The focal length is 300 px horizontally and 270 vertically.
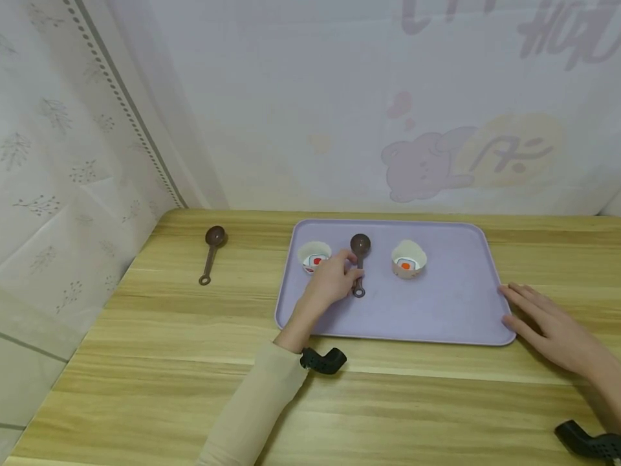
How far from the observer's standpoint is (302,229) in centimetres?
62.2

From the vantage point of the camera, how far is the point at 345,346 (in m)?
0.466

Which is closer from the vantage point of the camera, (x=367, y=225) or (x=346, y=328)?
(x=346, y=328)

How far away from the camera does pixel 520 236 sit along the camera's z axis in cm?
57.4

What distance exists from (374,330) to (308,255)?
0.607 feet

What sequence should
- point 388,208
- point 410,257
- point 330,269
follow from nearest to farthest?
point 330,269 < point 410,257 < point 388,208

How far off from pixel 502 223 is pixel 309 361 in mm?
485

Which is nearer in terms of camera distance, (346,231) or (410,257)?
(410,257)

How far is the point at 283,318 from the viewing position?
0.497m

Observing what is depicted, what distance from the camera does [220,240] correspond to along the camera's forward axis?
62.5 cm

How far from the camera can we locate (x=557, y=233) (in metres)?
0.568

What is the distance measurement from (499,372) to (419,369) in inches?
4.55

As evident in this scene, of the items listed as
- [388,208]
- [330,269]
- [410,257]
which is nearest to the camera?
[330,269]

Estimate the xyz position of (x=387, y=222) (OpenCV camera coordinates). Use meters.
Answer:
(0.160, -0.023, 0.619)

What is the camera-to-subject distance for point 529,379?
0.411 metres

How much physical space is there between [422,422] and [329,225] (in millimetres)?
390

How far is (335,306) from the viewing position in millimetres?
514

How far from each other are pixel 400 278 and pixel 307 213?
0.823ft

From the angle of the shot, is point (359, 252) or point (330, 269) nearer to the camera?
point (330, 269)

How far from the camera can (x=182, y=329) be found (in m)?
0.508

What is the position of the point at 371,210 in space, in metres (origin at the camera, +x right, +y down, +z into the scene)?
(0.125, -0.052, 0.613)

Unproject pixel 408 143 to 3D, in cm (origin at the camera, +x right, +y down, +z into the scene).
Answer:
(16.3, -16.4, 49.0)

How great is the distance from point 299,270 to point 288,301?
6.9cm
